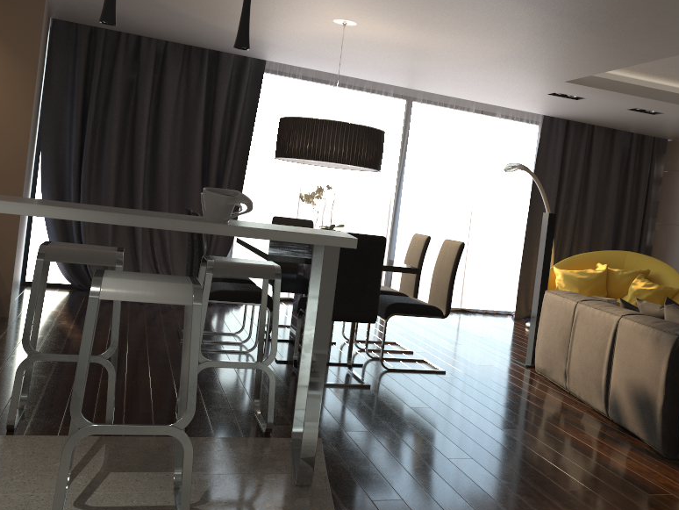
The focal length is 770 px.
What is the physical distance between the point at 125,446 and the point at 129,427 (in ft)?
3.03

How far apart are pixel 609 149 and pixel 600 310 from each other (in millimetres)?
5292

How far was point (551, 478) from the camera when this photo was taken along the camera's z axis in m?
3.48

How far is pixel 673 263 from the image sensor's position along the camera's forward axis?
9.38m

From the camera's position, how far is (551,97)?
7.77 meters

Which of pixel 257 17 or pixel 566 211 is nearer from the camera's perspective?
pixel 257 17

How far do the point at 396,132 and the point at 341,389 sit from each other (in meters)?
4.70

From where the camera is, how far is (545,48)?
5692 millimetres

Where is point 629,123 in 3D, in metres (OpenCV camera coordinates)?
(3.41, -1.55, 8.75)

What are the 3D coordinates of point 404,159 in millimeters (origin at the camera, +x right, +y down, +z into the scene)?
(771, -1127, 9030)

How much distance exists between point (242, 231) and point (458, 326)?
5547mm

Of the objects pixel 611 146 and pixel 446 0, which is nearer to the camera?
pixel 446 0

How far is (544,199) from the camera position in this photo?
27.3ft

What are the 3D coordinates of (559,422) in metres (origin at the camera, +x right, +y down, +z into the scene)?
(1.30, 0.99, 4.51)

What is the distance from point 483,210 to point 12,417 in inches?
268

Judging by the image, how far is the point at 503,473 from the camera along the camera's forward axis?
3501 mm

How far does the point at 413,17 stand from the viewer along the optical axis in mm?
5354

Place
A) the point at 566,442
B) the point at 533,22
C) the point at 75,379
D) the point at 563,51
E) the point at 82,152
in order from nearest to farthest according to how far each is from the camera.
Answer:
the point at 75,379, the point at 566,442, the point at 533,22, the point at 563,51, the point at 82,152

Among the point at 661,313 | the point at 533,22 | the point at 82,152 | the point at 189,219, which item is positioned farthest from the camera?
the point at 82,152

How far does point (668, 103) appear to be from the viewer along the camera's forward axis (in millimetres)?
7168

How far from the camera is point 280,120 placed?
5.72 m

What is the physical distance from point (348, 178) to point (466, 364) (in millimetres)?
3369

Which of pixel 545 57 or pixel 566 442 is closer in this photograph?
pixel 566 442
